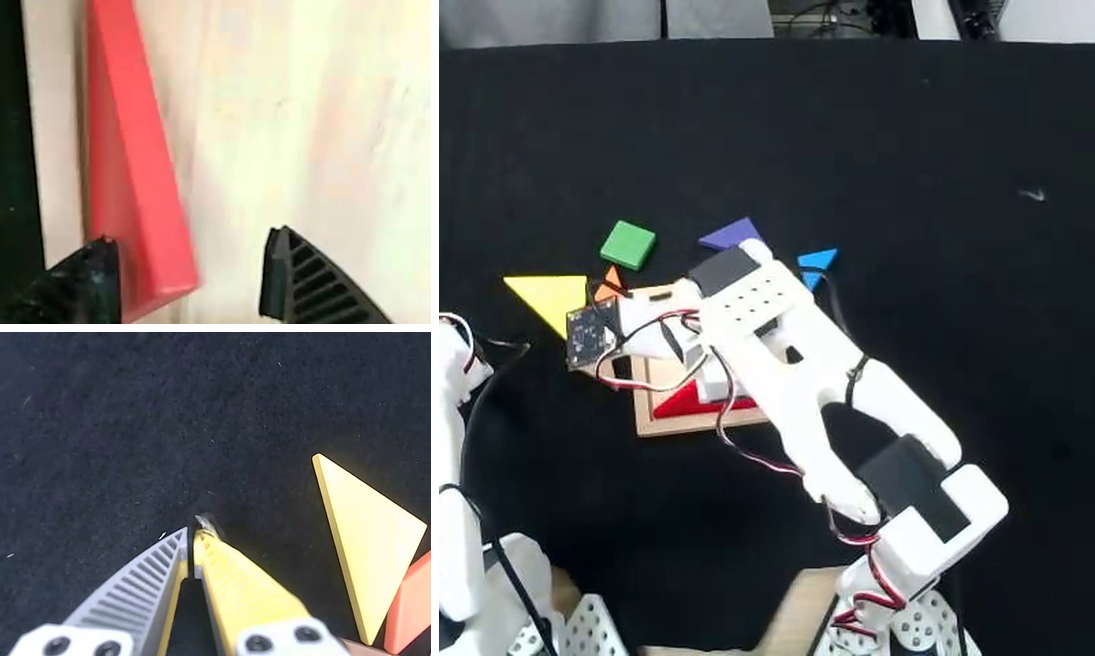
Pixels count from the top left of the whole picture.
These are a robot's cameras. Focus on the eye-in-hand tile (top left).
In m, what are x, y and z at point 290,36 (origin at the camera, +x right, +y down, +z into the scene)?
(0.017, -0.029, 0.142)

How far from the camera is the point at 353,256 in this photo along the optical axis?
0.172 m

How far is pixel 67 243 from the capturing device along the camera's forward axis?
0.157m

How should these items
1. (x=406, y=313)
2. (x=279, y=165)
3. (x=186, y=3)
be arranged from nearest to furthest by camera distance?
(x=186, y=3) → (x=279, y=165) → (x=406, y=313)

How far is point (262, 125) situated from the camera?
0.497 ft

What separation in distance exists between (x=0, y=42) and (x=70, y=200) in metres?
0.042

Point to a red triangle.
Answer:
(130,185)

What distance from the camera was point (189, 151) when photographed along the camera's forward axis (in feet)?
0.499

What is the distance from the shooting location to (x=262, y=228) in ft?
0.542

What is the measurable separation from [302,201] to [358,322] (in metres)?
0.061

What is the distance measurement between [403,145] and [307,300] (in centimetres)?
6.5

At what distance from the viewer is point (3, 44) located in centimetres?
13.6

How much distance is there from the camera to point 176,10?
13.6cm

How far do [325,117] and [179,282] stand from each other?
0.209 feet

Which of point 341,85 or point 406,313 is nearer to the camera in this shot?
point 341,85

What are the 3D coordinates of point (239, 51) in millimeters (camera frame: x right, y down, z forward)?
(5, -25, 142)

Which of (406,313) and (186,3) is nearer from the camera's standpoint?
(186,3)

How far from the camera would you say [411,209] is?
167 mm
